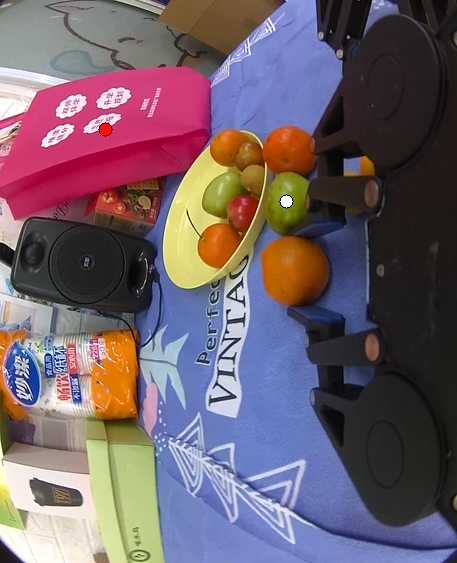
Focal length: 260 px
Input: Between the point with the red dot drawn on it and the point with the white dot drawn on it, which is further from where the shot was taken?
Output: The point with the red dot drawn on it.
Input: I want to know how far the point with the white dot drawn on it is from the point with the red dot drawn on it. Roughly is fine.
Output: 0.36m.
